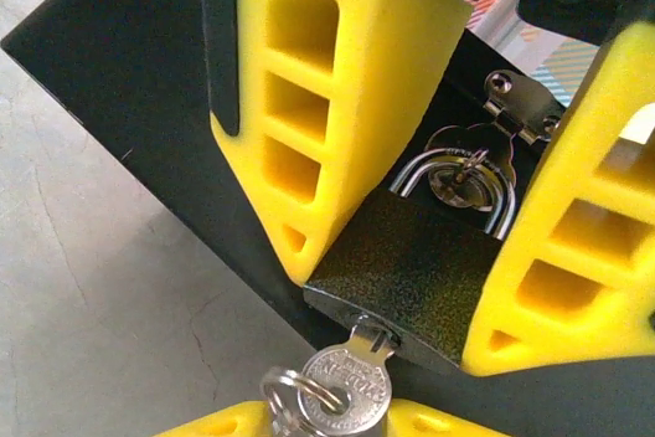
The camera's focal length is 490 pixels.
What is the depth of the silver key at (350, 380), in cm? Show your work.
Real size ≈ 1.6 cm
Edges: (326, 347), (378, 419)
Size in pixels = √((378 − 326)² + (419 − 347)²) = 89 px
Depth = focal length × real size / size in pixels = 490 × 1.6 / 89 = 8.8 cm
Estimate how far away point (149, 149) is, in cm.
12.2
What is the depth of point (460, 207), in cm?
11.6
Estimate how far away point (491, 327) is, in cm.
7.6
